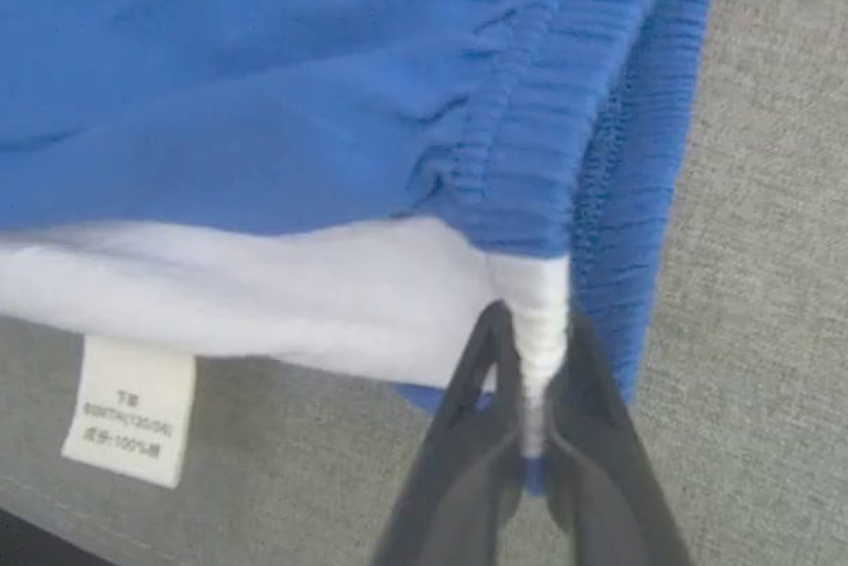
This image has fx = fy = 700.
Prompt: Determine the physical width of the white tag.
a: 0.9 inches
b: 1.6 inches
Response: a

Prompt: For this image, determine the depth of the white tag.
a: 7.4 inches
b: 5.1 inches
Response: b

